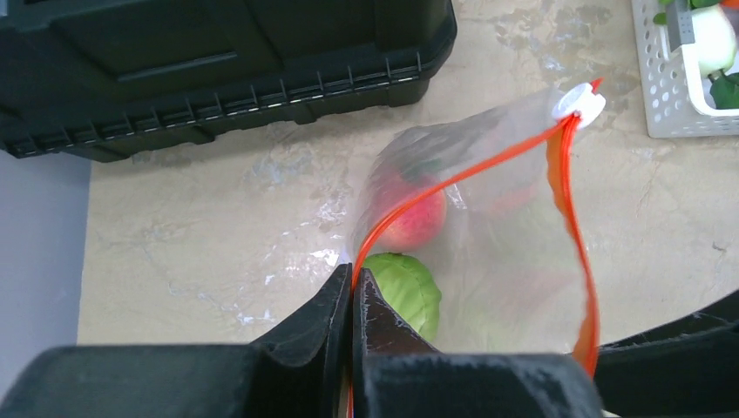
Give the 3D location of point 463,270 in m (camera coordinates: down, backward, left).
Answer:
(0.061, -0.385, -0.091)

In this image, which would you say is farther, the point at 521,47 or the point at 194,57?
the point at 521,47

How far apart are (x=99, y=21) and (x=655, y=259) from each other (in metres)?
0.500

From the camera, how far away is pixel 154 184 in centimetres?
42.6

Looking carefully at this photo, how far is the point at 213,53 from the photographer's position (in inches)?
10.58

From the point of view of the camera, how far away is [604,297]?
371mm

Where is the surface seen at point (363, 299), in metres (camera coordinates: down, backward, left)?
(0.025, -0.105, 0.003)

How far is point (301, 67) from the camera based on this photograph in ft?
0.968

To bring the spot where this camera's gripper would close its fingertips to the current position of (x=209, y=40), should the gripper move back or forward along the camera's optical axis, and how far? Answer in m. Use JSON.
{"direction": "forward", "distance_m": 0.107}

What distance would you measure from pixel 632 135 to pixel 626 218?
0.290 ft

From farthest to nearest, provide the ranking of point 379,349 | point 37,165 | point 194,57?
point 37,165 → point 194,57 → point 379,349

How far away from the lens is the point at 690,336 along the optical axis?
0.143 metres

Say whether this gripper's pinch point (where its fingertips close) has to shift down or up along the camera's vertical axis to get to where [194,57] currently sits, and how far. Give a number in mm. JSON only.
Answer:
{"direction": "up", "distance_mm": 135}

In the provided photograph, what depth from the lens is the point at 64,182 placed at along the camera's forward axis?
417 millimetres

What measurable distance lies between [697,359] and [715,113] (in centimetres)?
26.3

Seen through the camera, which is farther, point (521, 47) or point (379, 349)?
point (521, 47)

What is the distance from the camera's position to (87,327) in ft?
1.341

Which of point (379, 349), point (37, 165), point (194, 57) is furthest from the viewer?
point (37, 165)

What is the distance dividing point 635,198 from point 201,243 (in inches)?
18.15

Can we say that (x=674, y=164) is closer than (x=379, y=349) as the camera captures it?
No

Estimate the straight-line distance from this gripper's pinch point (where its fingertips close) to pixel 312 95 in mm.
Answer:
205

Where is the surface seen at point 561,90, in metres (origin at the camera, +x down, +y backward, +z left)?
(-0.130, -0.404, -0.203)

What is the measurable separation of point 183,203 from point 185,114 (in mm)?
140

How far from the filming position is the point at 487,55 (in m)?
0.417

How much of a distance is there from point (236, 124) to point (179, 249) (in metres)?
0.151

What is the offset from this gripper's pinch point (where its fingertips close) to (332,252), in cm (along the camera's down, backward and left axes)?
(2.0, -25.0, 3.7)

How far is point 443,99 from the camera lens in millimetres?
413
